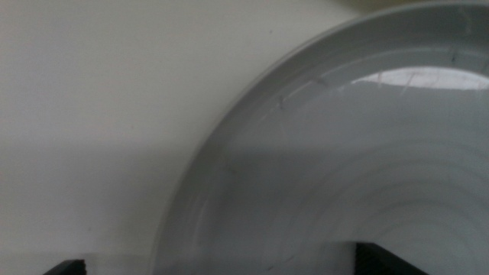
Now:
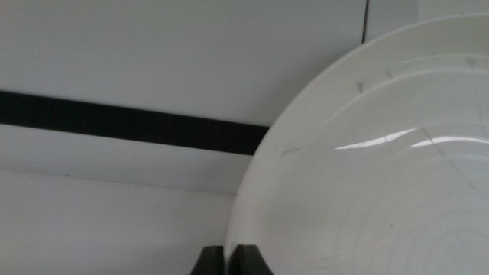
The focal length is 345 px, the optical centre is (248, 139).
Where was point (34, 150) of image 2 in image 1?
out of view
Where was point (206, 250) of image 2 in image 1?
on the gripper
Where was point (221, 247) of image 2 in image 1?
on the gripper
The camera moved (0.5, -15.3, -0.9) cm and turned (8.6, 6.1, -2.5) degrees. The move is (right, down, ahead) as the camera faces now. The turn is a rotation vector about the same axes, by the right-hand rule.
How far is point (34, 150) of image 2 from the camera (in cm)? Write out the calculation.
In image 1: out of view, so can't triangulate
Depth ≈ 12.8 cm
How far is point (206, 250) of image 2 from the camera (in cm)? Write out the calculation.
In image 1: it moves with the camera, so can't triangulate
Depth ≈ 9.5 cm
